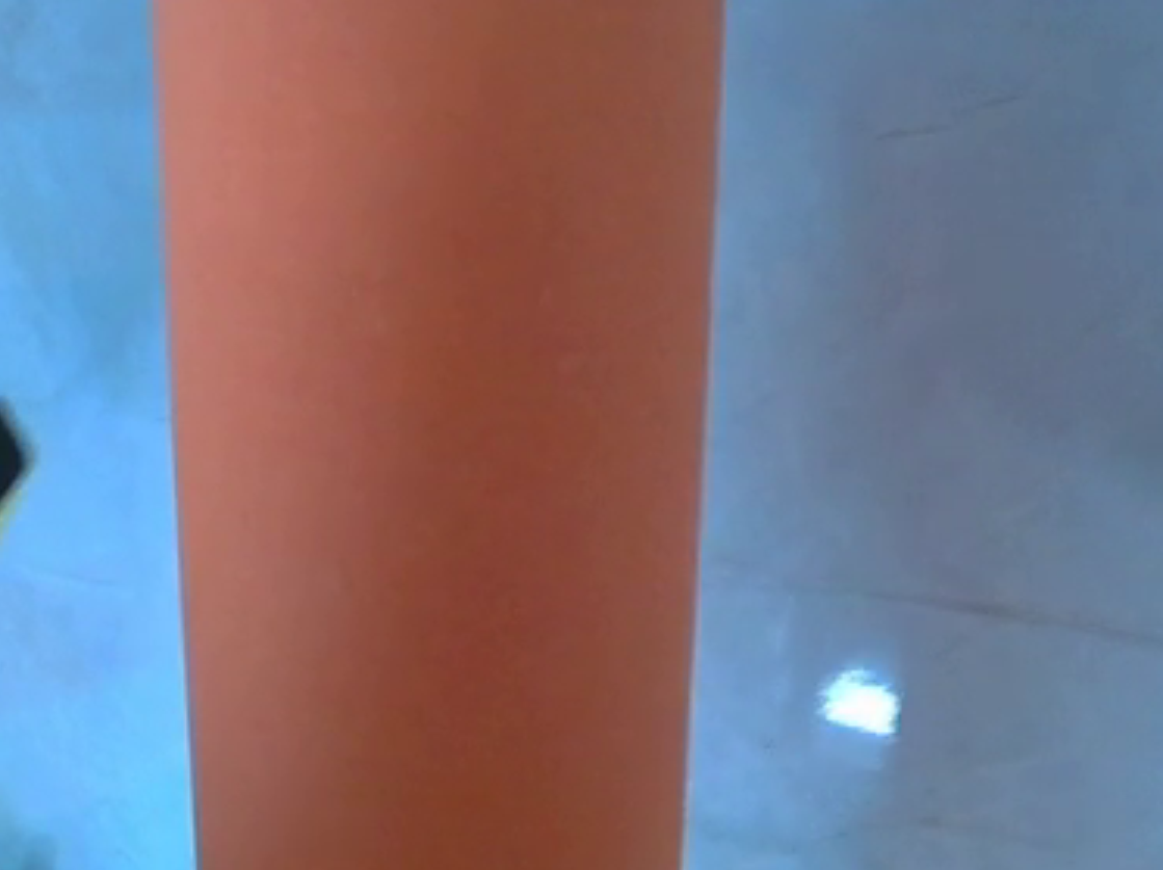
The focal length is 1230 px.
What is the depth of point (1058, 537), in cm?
13.1
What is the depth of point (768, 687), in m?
0.166
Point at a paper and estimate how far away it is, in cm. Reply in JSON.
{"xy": [444, 435], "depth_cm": 5.8}
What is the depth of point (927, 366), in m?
0.138
